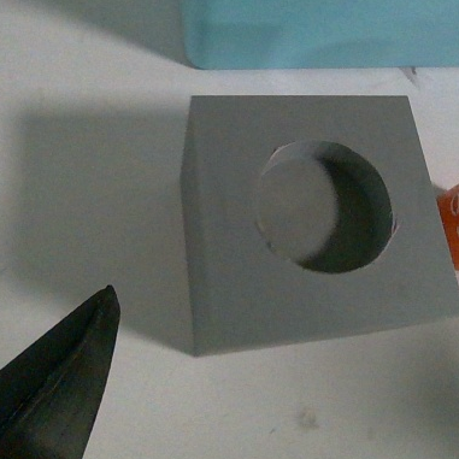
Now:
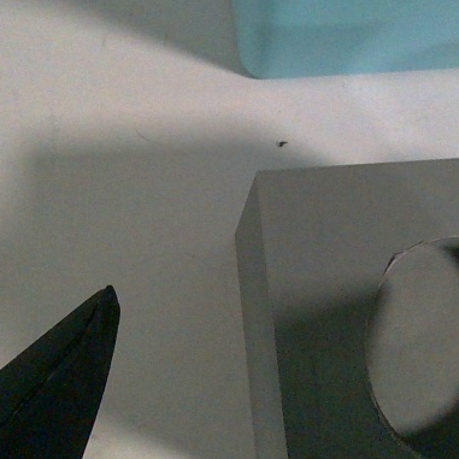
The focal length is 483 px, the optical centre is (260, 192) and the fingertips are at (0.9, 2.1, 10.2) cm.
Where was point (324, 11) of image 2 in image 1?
[242, 13]
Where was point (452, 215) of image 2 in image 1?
[314, 127]
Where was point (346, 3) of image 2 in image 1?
[256, 8]
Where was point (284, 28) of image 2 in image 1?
[215, 25]
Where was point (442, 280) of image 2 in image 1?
[314, 178]
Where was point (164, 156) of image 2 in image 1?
[126, 120]
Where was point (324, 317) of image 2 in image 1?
[231, 181]
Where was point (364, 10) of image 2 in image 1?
[270, 14]
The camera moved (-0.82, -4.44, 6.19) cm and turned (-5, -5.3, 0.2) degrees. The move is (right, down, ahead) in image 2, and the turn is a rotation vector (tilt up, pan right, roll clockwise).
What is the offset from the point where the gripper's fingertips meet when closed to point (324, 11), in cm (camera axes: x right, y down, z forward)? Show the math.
In image 1: (242, 13)
Lens distortion: small
Without the rotation = (242, 13) rotated by (5, 5.3, -0.2) degrees = (286, -37)
Parallax in y = -37 - 11 = -48 px
Pixels from centre = -37 - 192 = -229 px
Depth = (focal length × move down - pixels from centre × move ahead) / parallax = (483 × (-4.44) - (-229) × 6.19) / (-48) = (-2144.52 - (-1417.51)) / (-48) = -727.01 / (-48) = 15.1 cm
Right of the camera = (x - centre x) × depth / focal length = (324 - 260) × 15.1 / 483 = 2.0 cm
Down from the camera = (y - centre y) × depth / focal length = (11 - 192) × 15.1 / 483 = -5.7 cm
From the fingertips = (right, down, depth) - fingertips = (2.0, -5.7, 15.1) - (0.9, 2.1, 10.2) = (1.1, -7.8, 4.9) cm
Between the fingers? no
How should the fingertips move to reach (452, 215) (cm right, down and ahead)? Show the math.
In image 1: (314, 127)
Lens distortion: small
Without the rotation = (314, 127) rotated by (5, 5.3, -0.2) degrees = (361, 82)
Parallax in y = 82 - 215 = -133 px
Pixels from centre = 82 - 192 = -110 px
Depth = (focal length × move down - pixels from centre × move ahead) / parallax = (483 × (-4.44) - (-110) × 6.19) / (-133) = (-2144.52 - (-680.9)) / (-133) = -1463.62 / (-133) = 11.0 cm
Right of the camera = (x - centre x) × depth / focal length = (452 - 260) × 11.0 / 483 = 4.4 cm
Down from the camera = (y - centre y) × depth / focal length = (215 - 192) × 11.0 / 483 = 0.5 cm
From the fingertips = (right, down, depth) - fingertips = (4.4, 0.5, 11.0) - (0.9, 2.1, 10.2) = (3.5, -1.6, 0.8) cm
Between the fingers? no
